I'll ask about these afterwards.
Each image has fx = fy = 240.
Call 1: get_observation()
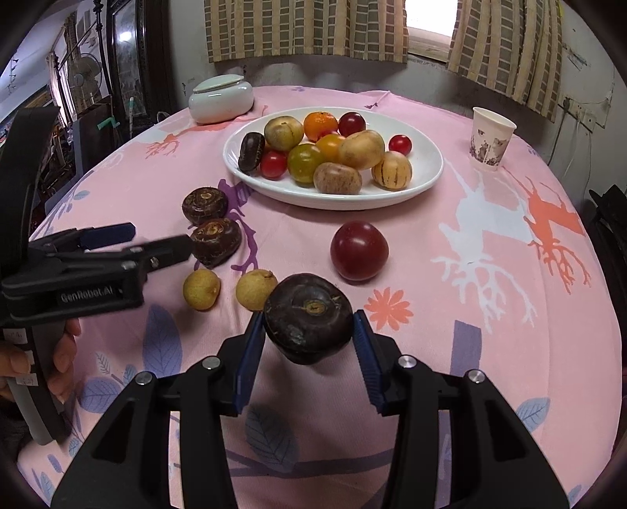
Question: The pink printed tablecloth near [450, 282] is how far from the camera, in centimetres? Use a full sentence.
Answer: The pink printed tablecloth near [450, 282] is at a depth of 16.2 cm.

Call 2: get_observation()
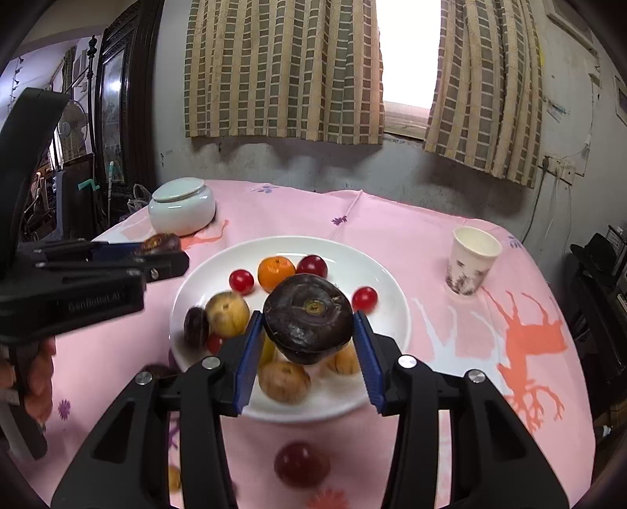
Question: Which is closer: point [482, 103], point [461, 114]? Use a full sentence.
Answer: Between point [482, 103] and point [461, 114], the lens is nearest to point [482, 103].

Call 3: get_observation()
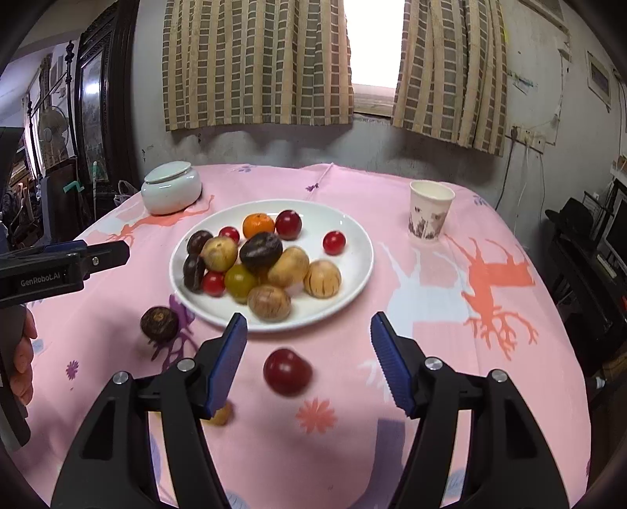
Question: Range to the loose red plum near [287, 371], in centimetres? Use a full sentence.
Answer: Relative to the camera, the loose red plum near [287, 371] sits at a depth of 16.7 cm.

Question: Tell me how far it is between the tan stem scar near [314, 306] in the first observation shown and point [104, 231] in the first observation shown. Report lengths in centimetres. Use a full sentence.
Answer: The 3D distance between the tan stem scar near [314, 306] in the first observation shown and point [104, 231] in the first observation shown comes to 19.3 cm.

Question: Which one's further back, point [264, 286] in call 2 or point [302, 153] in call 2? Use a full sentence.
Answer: Between point [264, 286] in call 2 and point [302, 153] in call 2, the object deeper in the scene is point [302, 153] in call 2.

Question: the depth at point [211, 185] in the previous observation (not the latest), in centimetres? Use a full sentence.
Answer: The estimated depth of point [211, 185] in the previous observation (not the latest) from the camera is 59.2 cm.

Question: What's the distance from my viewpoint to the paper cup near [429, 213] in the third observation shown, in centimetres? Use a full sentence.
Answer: The paper cup near [429, 213] in the third observation shown lies at roughly 31.2 cm from the camera.

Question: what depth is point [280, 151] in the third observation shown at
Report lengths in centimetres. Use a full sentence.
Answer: Relative to the camera, point [280, 151] in the third observation shown sits at a depth of 100.7 cm.

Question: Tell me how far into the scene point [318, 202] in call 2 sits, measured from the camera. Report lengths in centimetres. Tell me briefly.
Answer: The depth of point [318, 202] in call 2 is 50.6 cm.

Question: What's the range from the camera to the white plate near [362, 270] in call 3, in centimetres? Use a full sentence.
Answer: The white plate near [362, 270] in call 3 sits 27.0 cm from the camera.

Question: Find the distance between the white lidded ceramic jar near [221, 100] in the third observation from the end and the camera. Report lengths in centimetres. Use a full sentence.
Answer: The camera's distance to the white lidded ceramic jar near [221, 100] in the third observation from the end comes out to 36.0 cm.

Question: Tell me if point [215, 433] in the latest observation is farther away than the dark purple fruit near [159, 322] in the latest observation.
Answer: no

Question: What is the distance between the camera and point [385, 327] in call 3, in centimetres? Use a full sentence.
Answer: Point [385, 327] in call 3 has a depth from the camera of 10.2 cm.

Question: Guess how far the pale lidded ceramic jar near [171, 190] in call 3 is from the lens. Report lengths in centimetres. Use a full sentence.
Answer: The depth of the pale lidded ceramic jar near [171, 190] in call 3 is 40.1 cm.

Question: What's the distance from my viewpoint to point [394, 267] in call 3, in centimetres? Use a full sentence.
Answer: Relative to the camera, point [394, 267] in call 3 sits at a depth of 30.4 cm.

